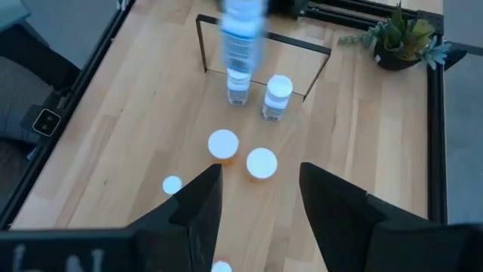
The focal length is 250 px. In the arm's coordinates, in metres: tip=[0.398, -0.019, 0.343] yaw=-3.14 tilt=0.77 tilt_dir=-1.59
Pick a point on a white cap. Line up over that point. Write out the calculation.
White cap: pixel (223, 139)
Where the gripper would land: (241, 223)
Gap right in the picture ≈ -0.029 m
Gap up in the picture ≈ 0.112 m
Picture right, in the arm's axes = (cos(yaw), sin(yaw)) = (cos(-3.14), sin(-3.14)) = (-1.000, -0.002)
Picture up, in the arm's axes = (-sin(yaw), cos(yaw)) = (0.002, -1.000)
Move = gap right × picture right + gap up × picture up = -0.029 × (-1.000, -0.002) + 0.112 × (0.002, -1.000) = (0.029, -0.112) m
Target = tip + move = (0.398, -0.019) + (0.029, -0.112) = (0.427, -0.131) m
Length of the move = √(0.029² + (-0.112)²) = 0.116 m
Lined up before moving (within 0.02 m)? 0.116 ≥ 0.02, so no
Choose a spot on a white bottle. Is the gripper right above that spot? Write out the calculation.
White bottle: pixel (277, 94)
Where the gripper would land: (241, 223)
Gap right in the picture ≈ 0.050 m
Gap up in the picture ≈ 0.179 m
Picture right, in the arm's axes = (cos(yaw), sin(yaw)) = (cos(-3.14), sin(-3.14)) = (-1.000, -0.002)
Picture up, in the arm's axes = (-sin(yaw), cos(yaw)) = (0.002, -1.000)
Move = gap right × picture right + gap up × picture up = 0.050 × (-1.000, -0.002) + 0.179 × (0.002, -1.000) = (-0.050, -0.179) m
Target = tip + move = (0.398, -0.019) + (-0.050, -0.179) = (0.348, -0.198) m
Length of the move = √((-0.050)² + (-0.179)²) = 0.186 m
Lined up (within 0.02 m)? 0.186 ≥ 0.02, so no
